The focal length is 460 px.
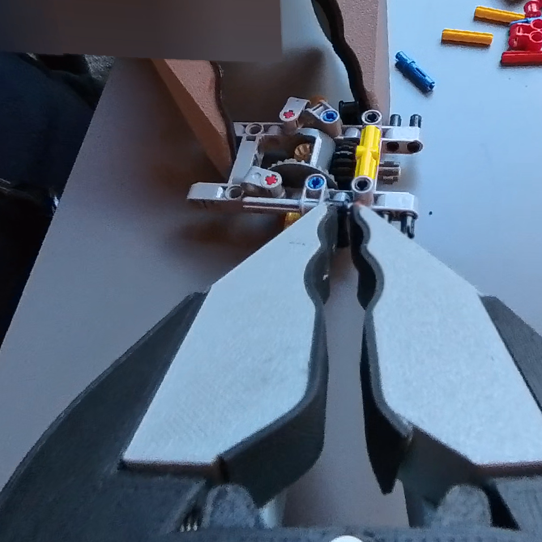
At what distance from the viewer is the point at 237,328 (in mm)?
90

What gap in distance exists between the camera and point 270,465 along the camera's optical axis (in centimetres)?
7.0

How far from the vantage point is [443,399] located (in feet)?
0.232

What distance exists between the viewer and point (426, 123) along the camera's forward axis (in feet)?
0.617

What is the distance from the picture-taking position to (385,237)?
0.366 feet

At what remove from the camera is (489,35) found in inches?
7.58

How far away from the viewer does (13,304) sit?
0.232 m

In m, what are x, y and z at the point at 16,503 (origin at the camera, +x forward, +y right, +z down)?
(0.067, -0.031, 0.030)

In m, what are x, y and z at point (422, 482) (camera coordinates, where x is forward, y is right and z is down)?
(0.068, 0.024, 0.032)

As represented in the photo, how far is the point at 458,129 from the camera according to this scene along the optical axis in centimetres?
18.4

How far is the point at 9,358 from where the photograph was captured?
188mm
